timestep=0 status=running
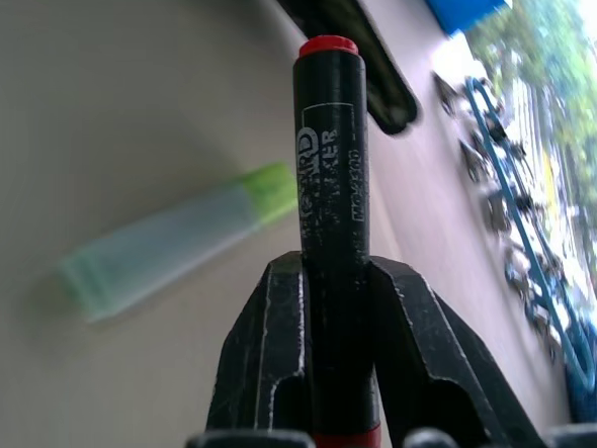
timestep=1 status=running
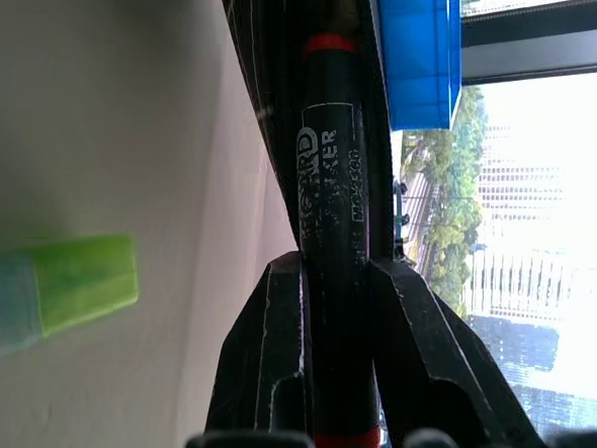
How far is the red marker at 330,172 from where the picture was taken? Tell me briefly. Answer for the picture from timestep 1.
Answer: Around 0.092m.
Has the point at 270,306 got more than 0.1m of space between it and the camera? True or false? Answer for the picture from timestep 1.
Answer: False.
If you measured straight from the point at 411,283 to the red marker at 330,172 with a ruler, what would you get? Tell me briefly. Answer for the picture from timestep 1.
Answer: ~0.031m
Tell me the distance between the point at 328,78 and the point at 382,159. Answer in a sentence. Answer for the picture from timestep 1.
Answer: It's about 0.024m.
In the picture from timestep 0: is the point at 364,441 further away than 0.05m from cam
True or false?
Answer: True.
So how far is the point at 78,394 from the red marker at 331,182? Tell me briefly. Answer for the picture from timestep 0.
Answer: Estimated: 0.079m.
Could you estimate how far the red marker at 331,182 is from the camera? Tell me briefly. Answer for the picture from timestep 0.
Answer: Somewhere near 0.089m.
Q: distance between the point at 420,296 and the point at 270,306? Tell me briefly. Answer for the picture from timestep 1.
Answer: Roughly 0.027m.
